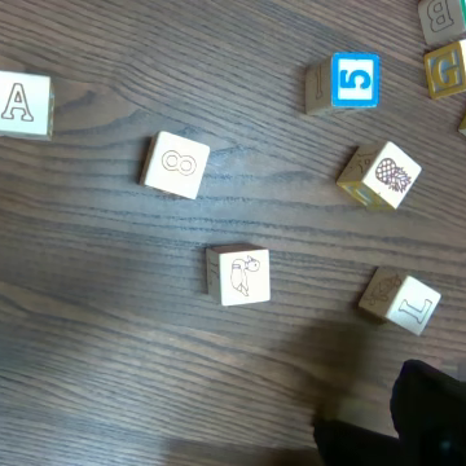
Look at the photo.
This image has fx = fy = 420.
The vertical direction in the picture that takes the swirl cube at (x=176, y=165) to the owl cube at (x=238, y=276) is down.
Best lateral move for the gripper to clear the owl cube at (x=238, y=276): left.
Horizontally in the image, the pineapple cube at (x=379, y=176) is, relative to the swirl cube at (x=176, y=165), to the right.
The vertical direction in the picture that takes the owl cube at (x=238, y=276) to the pineapple cube at (x=379, y=176) is up.
